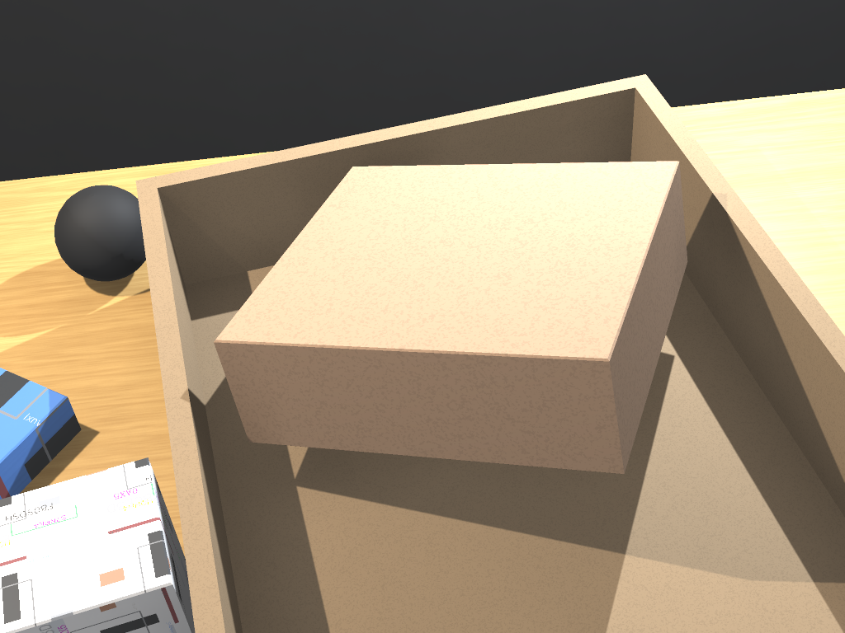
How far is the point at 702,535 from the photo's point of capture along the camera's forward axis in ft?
1.762

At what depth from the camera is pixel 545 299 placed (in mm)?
502

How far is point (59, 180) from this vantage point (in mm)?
780

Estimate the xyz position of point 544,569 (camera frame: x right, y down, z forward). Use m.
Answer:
(0.055, 0.115, 0.530)

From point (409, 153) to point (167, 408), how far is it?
0.226m

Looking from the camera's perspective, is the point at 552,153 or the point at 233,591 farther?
the point at 552,153

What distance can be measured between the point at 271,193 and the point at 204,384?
0.116 m

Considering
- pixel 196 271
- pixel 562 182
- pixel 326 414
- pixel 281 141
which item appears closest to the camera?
pixel 326 414

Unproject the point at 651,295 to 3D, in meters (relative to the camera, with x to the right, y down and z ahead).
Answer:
(0.104, -0.010, 0.530)

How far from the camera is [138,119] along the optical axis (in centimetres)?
103.9

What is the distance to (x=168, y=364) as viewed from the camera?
540 mm

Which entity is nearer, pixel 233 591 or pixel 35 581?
pixel 35 581

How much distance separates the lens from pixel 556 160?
698 millimetres

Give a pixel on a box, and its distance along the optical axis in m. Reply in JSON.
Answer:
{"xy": [467, 314], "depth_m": 0.504}

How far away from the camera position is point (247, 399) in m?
0.542

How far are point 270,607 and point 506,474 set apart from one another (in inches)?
5.11

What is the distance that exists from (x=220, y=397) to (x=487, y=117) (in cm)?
21.8

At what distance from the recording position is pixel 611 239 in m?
0.533
